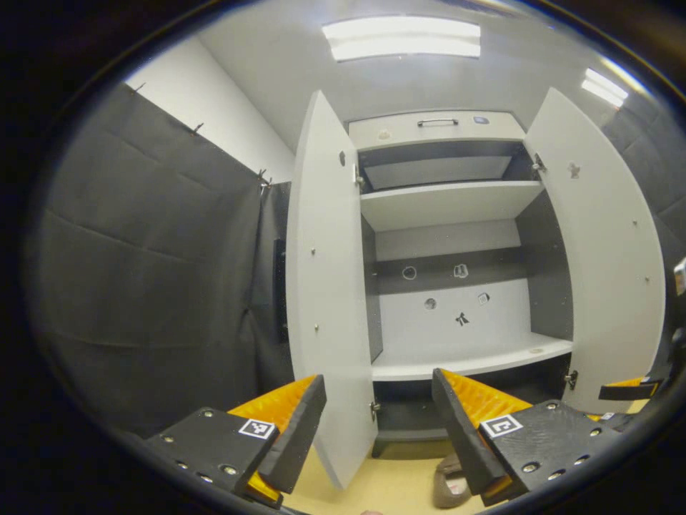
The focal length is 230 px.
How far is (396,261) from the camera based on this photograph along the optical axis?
73.5 centimetres

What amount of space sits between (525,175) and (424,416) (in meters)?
0.829

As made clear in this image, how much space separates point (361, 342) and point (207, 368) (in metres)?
0.822

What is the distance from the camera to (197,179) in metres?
0.939

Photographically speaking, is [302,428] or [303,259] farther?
[303,259]

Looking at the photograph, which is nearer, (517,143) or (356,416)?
(356,416)

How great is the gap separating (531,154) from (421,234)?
0.468m

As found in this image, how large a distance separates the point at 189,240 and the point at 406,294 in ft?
3.116

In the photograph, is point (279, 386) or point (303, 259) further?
point (279, 386)

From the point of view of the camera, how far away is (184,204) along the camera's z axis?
856mm

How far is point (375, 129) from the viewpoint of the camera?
60.3cm

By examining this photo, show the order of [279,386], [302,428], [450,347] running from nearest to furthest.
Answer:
[302,428]
[450,347]
[279,386]

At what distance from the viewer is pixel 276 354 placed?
1.044 metres

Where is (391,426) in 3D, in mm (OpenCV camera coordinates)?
(104, 487, 420)

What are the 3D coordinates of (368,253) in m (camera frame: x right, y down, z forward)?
(0.073, -0.013, 0.656)

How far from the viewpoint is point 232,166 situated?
1195mm

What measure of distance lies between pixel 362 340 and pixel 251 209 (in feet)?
3.880

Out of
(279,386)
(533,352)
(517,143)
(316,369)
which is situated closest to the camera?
(316,369)

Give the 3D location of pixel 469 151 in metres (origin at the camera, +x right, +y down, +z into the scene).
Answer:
(0.369, -0.371, 0.545)

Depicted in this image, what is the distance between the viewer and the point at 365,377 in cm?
41.5

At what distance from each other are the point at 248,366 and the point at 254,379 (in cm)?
8.7

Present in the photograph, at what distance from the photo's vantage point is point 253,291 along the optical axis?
1.165 metres

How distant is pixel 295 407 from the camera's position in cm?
10.8
